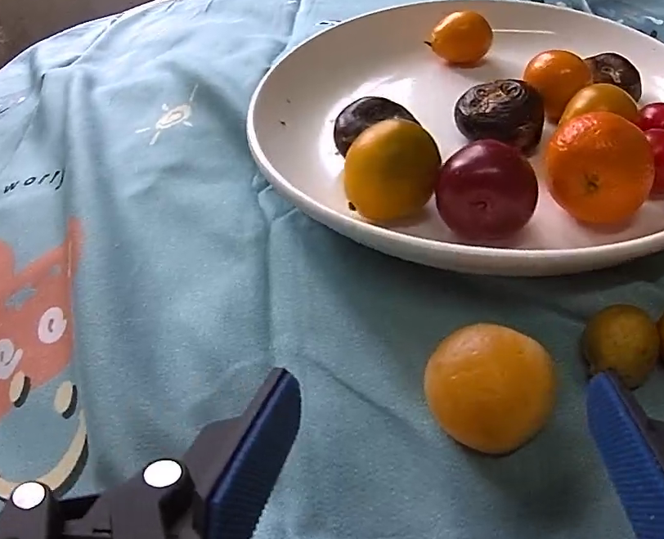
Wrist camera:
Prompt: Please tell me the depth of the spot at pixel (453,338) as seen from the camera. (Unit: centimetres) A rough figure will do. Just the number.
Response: 14

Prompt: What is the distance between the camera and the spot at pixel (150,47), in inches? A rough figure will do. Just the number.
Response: 17

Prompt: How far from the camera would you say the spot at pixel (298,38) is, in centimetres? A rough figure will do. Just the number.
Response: 37

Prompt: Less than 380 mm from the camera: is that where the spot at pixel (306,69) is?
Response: yep

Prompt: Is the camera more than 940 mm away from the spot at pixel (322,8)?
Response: nope

